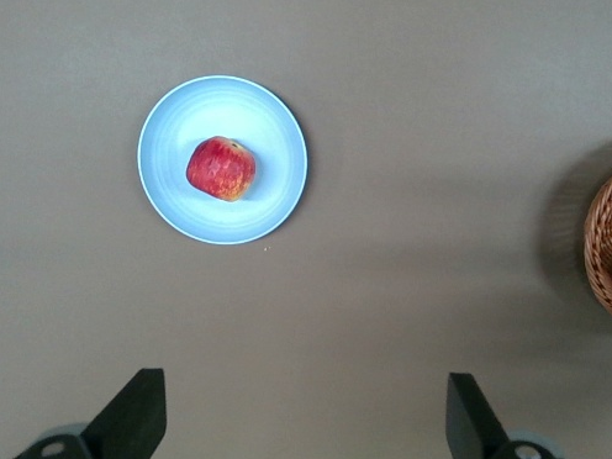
1. When resizing the outline of the apple to match the matt pale blue plate near (275, 128), would a scale factor below 1 be an error?
yes
2. If the matt pale blue plate near (275, 128) and the apple were moved into a crowded drawer, which would need the smaller clear patch, the matt pale blue plate near (275, 128) or the apple?
the apple
